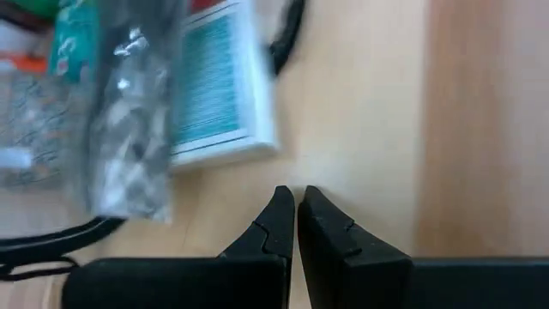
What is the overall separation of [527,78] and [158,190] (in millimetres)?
145

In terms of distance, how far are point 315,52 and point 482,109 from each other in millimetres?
69

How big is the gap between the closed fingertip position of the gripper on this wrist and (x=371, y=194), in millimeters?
28

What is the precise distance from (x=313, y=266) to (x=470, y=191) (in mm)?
65

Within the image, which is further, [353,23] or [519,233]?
[353,23]

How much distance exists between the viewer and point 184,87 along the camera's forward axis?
0.414 feet

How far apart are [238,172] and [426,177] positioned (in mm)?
78

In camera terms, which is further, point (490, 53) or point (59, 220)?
point (59, 220)

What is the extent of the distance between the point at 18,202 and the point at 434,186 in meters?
0.24

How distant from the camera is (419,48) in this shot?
0.11 meters

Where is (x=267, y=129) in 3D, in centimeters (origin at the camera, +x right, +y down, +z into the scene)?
(-0.2, -1.1, 11.7)

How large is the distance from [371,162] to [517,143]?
1.92 inches

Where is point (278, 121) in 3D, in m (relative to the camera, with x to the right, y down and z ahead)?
(0.002, -0.015, 0.127)

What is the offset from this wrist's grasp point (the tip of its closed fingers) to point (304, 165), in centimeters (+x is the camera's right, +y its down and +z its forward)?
(0.3, -1.4, 1.1)

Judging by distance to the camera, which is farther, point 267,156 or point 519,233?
point 267,156

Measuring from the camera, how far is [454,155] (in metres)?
0.10

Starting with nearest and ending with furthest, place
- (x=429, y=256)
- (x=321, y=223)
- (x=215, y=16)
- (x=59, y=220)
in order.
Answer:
(x=321, y=223)
(x=429, y=256)
(x=215, y=16)
(x=59, y=220)

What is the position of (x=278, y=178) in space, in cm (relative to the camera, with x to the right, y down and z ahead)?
(0.2, 1.1, 12.4)

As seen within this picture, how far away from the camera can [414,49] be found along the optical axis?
11.2 cm

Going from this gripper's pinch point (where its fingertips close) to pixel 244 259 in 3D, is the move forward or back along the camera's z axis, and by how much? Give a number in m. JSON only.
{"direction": "back", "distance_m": 0.072}

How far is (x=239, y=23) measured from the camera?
122 mm

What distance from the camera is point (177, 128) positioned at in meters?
0.12

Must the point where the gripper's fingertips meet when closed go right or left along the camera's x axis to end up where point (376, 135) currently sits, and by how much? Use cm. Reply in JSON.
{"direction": "right", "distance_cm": 3.1}

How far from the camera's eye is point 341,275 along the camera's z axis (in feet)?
0.19

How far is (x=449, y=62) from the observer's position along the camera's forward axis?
0.11m

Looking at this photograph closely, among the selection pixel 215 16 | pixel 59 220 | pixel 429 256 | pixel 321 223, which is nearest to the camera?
pixel 321 223

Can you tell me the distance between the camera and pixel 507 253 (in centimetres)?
9.1
